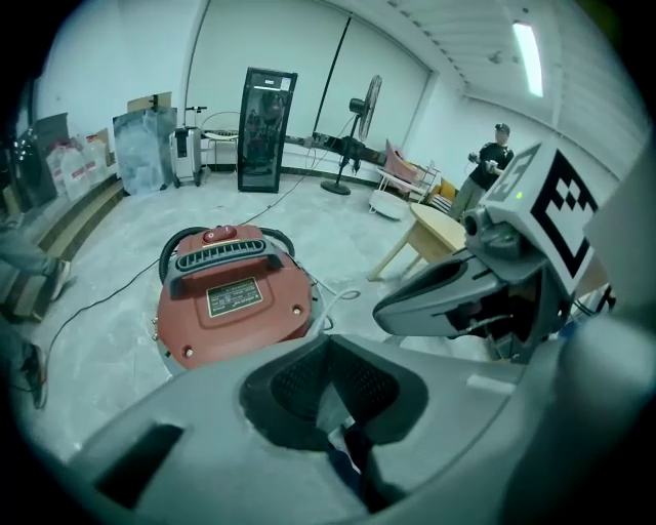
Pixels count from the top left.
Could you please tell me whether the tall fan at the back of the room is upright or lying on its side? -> Upright
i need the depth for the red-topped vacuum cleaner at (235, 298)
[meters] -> 0.15
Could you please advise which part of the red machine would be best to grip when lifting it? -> The handle on top
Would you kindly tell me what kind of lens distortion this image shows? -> Wide-angle fisheye distortion
